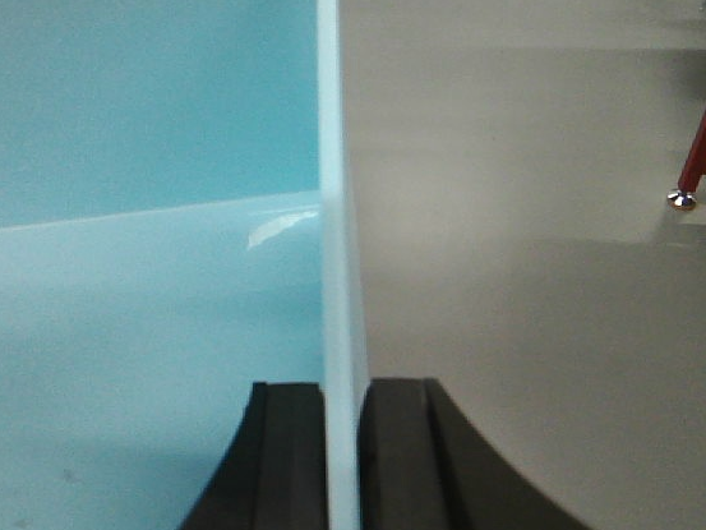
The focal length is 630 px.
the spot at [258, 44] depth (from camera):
9.6 inches.
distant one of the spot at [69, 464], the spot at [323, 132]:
The spot at [69, 464].
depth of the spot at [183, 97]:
10.0 inches.
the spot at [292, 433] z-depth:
3.9 inches.
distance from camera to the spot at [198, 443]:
9.9 inches.
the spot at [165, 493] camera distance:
9.7 inches.
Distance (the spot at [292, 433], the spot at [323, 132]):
3.1 inches.
